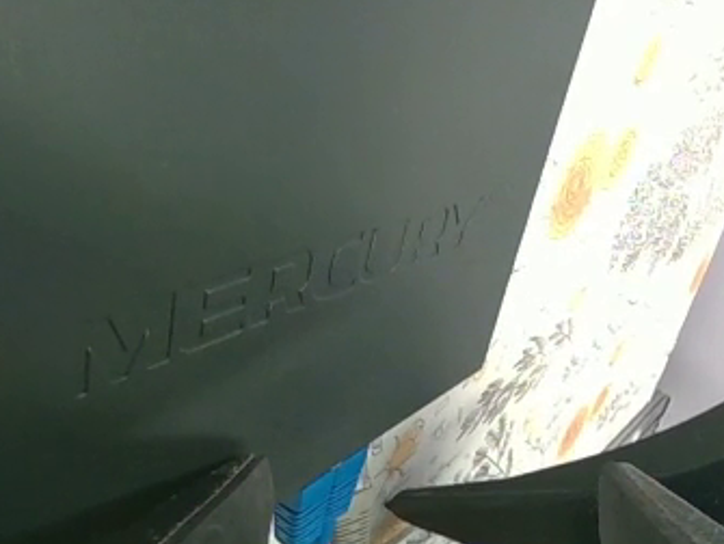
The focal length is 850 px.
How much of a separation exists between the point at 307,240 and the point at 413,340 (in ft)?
0.20

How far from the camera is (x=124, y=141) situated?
96mm

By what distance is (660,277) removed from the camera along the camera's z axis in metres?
0.51

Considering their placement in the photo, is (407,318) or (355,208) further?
(407,318)

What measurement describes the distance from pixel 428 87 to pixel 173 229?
0.06 metres

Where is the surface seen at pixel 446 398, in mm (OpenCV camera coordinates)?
(29, 44, 290)

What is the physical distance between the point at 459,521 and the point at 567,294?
4.86 inches

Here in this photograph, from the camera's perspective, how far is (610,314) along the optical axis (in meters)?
0.44

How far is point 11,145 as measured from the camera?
3.33 inches

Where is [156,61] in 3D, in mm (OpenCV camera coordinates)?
(-22, -22, 96)

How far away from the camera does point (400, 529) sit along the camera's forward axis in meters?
0.31

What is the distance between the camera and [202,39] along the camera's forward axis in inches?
3.95

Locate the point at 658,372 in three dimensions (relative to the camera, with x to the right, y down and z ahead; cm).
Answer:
(23.9, 8.0, 66.1)

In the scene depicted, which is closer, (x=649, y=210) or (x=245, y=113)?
(x=245, y=113)

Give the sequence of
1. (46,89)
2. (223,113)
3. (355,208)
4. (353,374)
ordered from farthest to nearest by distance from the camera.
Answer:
(353,374)
(355,208)
(223,113)
(46,89)

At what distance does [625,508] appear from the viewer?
0.12 m

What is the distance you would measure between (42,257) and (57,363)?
14 millimetres

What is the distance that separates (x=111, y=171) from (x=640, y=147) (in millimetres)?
305

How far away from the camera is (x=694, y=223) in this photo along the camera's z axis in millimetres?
526

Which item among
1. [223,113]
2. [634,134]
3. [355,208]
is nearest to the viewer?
[223,113]

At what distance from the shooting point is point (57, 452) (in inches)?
4.17

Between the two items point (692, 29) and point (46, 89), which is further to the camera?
point (692, 29)

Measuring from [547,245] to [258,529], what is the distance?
0.651 ft
